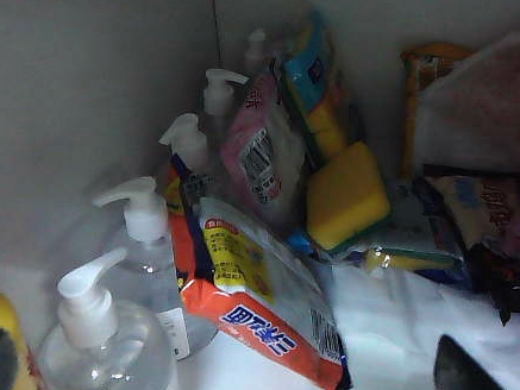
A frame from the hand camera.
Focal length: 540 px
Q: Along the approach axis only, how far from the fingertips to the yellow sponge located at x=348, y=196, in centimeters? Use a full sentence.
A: Looking down the gripper's axis, the fingertips are behind the yellow sponge located at x=348, y=196 by 31.0 centimeters.
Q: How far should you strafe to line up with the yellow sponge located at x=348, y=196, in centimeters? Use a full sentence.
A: The side-to-side move that centers the gripper on the yellow sponge located at x=348, y=196 is 7.0 centimeters right.
